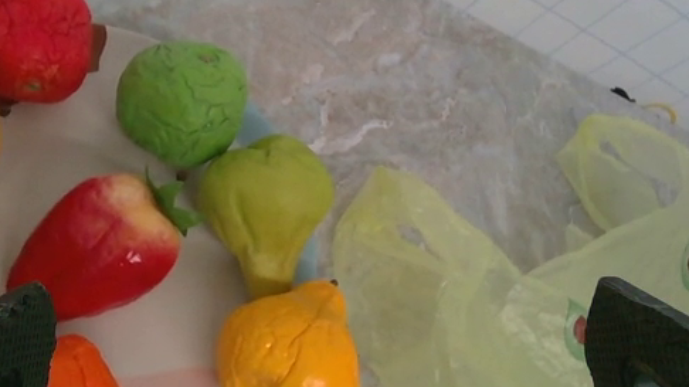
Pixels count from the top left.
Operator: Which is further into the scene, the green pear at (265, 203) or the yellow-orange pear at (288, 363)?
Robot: the green pear
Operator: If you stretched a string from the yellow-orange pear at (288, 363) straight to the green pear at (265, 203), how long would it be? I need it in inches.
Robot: 3.0 in
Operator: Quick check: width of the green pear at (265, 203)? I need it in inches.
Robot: 2.7 in
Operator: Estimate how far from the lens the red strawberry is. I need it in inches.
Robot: 9.4 in
